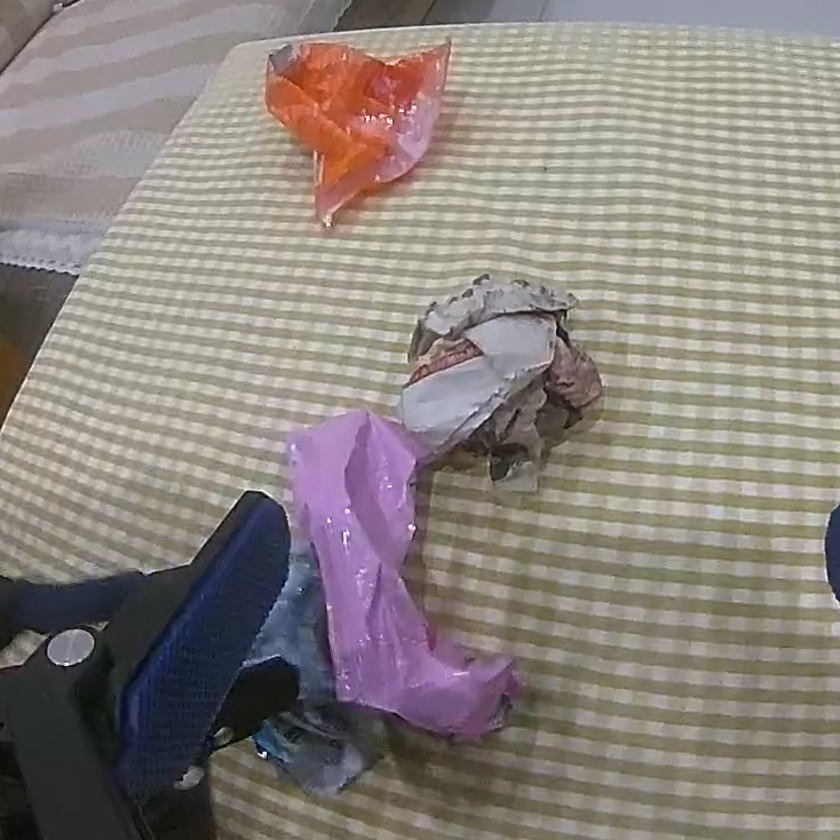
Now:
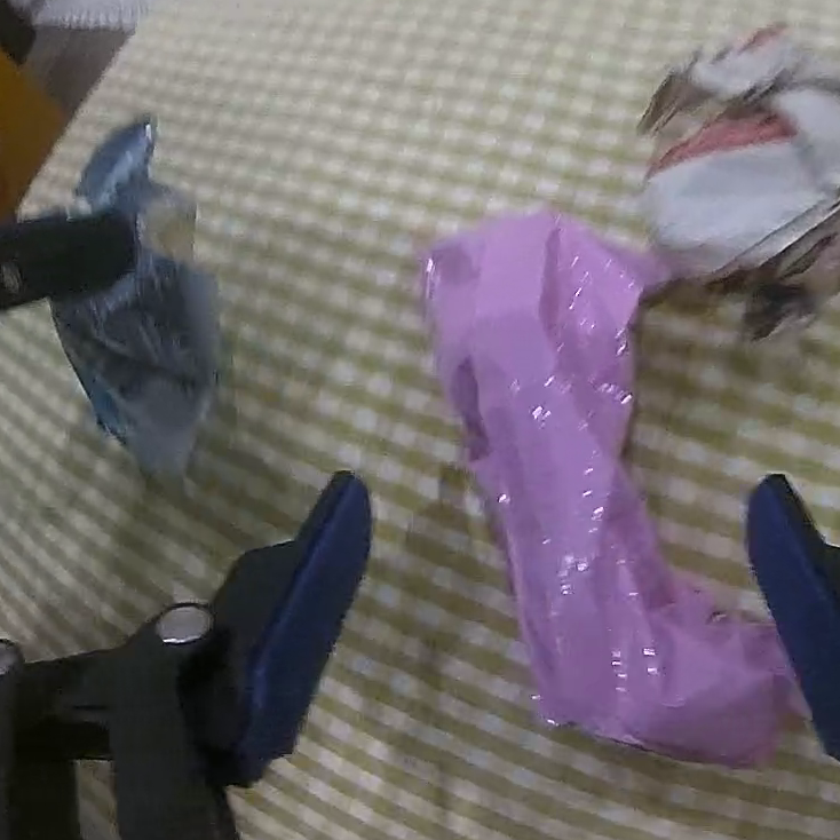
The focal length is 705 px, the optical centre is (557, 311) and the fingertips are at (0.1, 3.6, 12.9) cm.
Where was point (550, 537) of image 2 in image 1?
[353, 604]
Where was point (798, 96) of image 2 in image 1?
[485, 327]
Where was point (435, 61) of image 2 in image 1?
[292, 311]
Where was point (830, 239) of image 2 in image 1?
[519, 412]
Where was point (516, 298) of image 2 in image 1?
[333, 470]
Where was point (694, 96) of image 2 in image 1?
[431, 334]
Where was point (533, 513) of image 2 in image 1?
[340, 600]
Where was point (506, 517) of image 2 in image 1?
[330, 598]
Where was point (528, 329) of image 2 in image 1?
[337, 489]
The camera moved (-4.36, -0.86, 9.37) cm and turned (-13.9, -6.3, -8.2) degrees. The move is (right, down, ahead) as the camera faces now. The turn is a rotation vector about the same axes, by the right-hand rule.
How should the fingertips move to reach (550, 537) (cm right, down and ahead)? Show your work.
Same point in image 1: (353, 604)
Lens distortion: too large to triangulate
Depth ~ 11.2 cm
Right of the camera = (x - centre x) * depth / focal length = (550 - 557) * 11.2 / 705 = -0.1 cm
Down from the camera = (y - centre y) * depth / focal length = (537 - 311) * 11.2 / 705 = 3.6 cm
From the fingertips = (right, down, depth) - fingertips = (-0.1, 3.6, 11.2) - (0.1, 3.6, 12.9) = (-0.2, 0.0, -1.7) cm
Would the fingertips close on that exact spot? yes
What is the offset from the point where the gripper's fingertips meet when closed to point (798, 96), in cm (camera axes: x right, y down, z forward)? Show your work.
Same point in image 1: (485, 327)
Lens distortion: too large to triangulate
Depth ~ 13.7 cm
Right of the camera ~ 5.1 cm
Down from the camera ~ -4.5 cm
From the fingertips = (right, down, depth) - fingertips = (5.1, -4.5, 13.7) - (0.1, 3.6, 12.9) = (5.0, -8.1, 0.8) cm
Would the fingertips close on that exact spot? no
